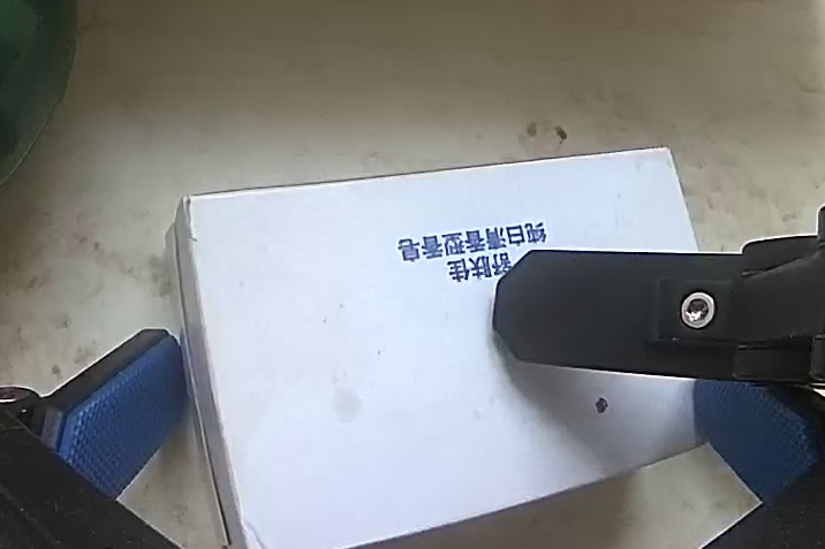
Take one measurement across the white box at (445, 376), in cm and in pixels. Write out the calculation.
Real size ≈ 5.7 cm
Edges: (425, 173), (461, 525)
Apparent size = √((461 − 425)² + (525 − 173)²) = 354 px
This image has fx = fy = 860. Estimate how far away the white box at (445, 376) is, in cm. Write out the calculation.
Distance = focal length × real size ÷ apparent size = 860 × 5.7 ÷ 354 = 13.8 cm
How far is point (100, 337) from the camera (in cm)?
15.6
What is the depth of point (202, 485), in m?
0.14
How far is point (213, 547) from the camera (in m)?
0.14
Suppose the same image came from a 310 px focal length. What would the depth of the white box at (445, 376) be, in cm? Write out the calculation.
Distance = focal length × real size ÷ apparent size = 310 × 5.7 ÷ 354 = 5.0 cm
